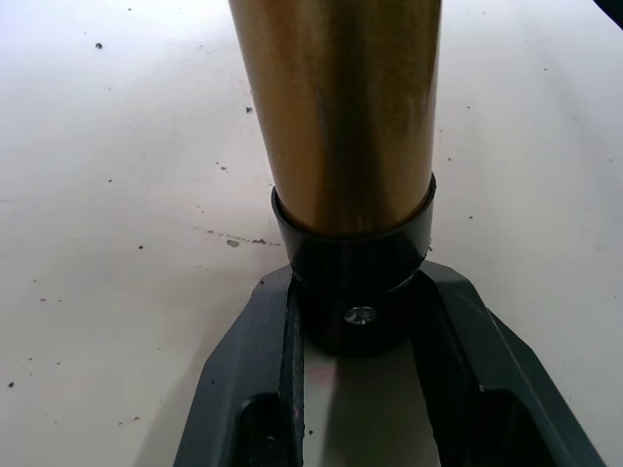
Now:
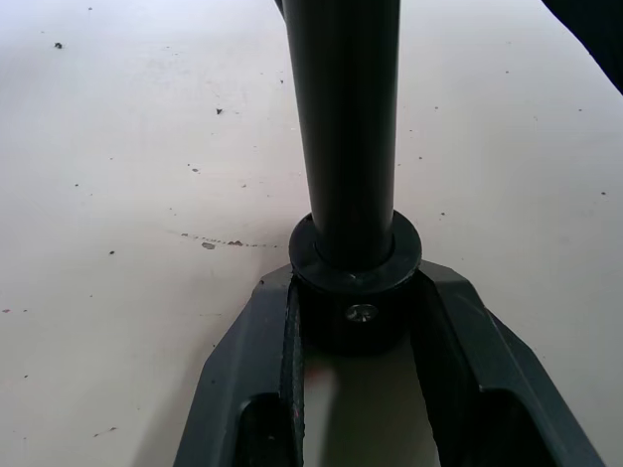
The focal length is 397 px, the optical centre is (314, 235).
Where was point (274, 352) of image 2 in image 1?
on the gripper
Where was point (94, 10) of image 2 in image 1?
[134, 10]
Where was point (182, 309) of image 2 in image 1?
[202, 302]
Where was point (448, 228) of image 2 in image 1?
[471, 231]
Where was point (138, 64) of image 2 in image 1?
[172, 62]
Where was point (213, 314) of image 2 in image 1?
[231, 308]
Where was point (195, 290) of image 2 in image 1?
[215, 284]
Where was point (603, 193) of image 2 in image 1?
out of view
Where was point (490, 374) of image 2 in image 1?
on the gripper
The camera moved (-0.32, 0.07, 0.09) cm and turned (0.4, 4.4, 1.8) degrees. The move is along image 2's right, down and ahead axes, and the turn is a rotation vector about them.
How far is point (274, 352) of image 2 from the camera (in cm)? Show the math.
Same point in image 1: it moves with the camera, so can't triangulate
Depth by eye ≈ 6.4 cm
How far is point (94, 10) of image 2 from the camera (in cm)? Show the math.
Same point in image 1: (134, 10)
Lens distortion: small
With the camera's turn undone = (134, 10) rotated by (-0.4, -4.4, -1.8) degrees = (89, 11)
Disparity in x = 89 - 94 = -5 px, too small to triangulate
Depth by eye ≈ 24.1 cm
